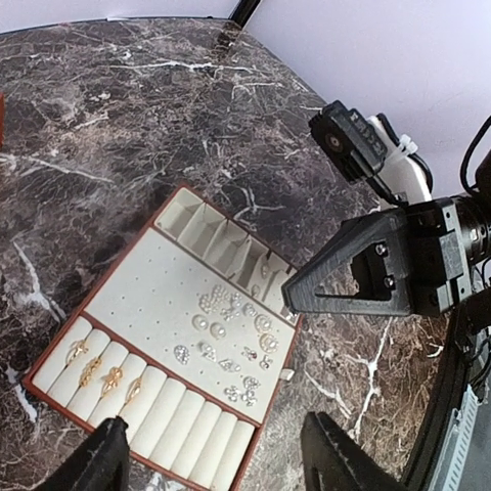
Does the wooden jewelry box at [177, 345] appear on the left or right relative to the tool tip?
left
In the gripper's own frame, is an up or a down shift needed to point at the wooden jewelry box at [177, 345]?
down
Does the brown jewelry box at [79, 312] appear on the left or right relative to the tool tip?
left
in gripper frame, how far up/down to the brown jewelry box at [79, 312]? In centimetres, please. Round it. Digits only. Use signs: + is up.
-4
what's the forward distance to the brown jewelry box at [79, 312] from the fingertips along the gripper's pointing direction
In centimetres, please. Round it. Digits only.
12
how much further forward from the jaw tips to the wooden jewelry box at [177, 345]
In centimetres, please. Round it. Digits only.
12
